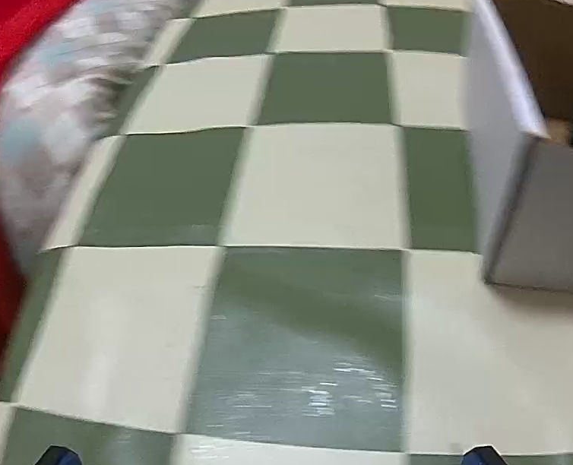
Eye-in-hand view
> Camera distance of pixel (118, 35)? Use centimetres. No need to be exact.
I'd estimate 38 cm.
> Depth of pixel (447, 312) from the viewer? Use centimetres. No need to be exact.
16 cm.
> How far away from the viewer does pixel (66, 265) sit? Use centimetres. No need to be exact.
Its depth is about 20 cm.
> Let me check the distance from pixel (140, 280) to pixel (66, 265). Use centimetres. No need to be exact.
Around 4 cm, point to point.
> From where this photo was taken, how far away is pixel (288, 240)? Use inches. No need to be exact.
Maybe 8 in.
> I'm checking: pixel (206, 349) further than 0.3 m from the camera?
No.
